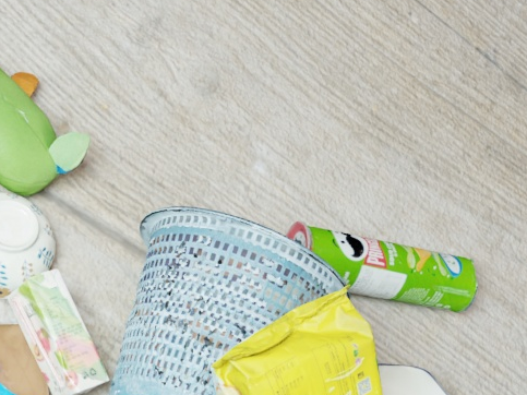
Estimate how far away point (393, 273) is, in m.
1.146
